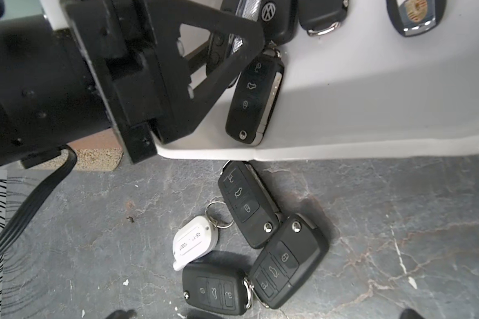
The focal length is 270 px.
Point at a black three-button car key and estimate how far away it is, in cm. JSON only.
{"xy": [217, 287], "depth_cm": 21.5}
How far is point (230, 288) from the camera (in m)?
0.209
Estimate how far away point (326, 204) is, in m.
0.187
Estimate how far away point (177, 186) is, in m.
0.274
